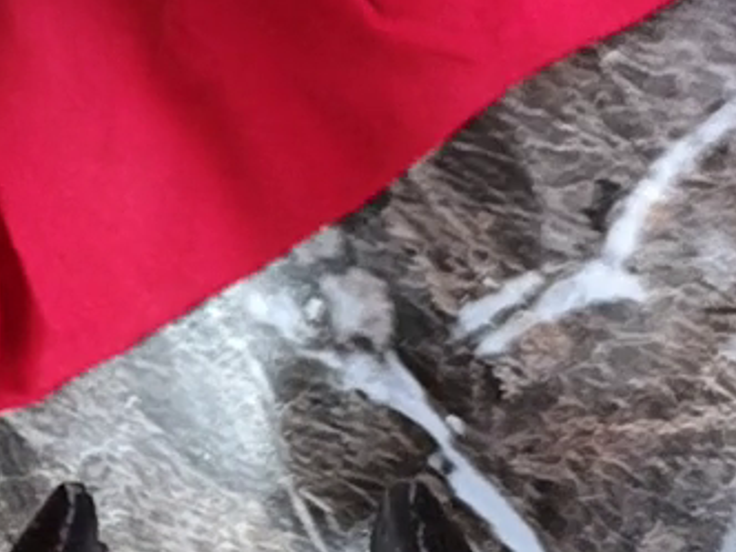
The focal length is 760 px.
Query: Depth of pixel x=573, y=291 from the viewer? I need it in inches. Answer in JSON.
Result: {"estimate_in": 4.9}
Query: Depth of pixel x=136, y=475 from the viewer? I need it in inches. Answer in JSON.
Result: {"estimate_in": 5.3}
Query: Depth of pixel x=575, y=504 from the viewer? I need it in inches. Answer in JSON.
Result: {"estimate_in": 5.0}
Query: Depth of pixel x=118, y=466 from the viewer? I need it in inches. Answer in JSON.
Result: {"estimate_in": 5.4}
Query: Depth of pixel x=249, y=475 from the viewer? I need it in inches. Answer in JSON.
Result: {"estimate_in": 5.2}
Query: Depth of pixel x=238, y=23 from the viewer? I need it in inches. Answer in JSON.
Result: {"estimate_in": 4.8}
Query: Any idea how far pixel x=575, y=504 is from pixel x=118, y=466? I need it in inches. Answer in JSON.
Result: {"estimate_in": 3.3}
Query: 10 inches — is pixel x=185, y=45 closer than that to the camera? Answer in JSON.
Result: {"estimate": true}
